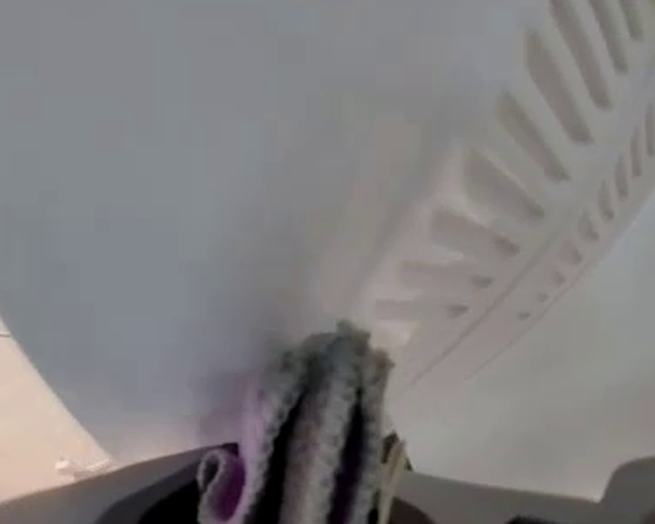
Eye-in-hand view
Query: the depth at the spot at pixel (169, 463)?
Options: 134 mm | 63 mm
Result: 63 mm
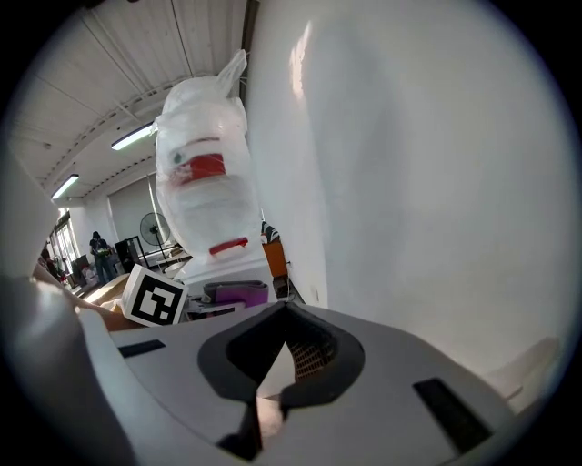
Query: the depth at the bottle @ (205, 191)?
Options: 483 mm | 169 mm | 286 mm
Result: 286 mm
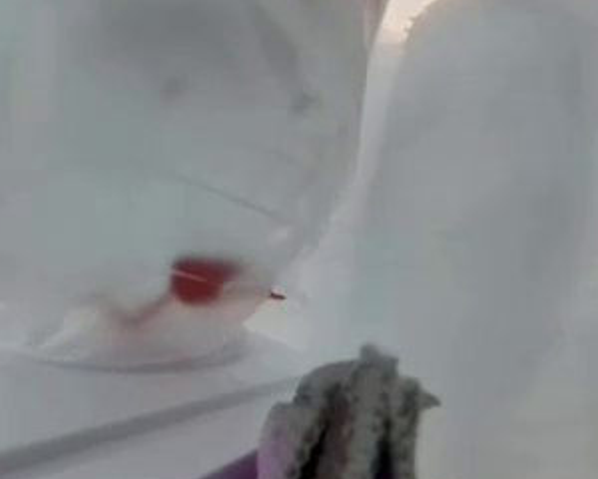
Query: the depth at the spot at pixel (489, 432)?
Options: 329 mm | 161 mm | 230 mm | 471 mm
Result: 329 mm
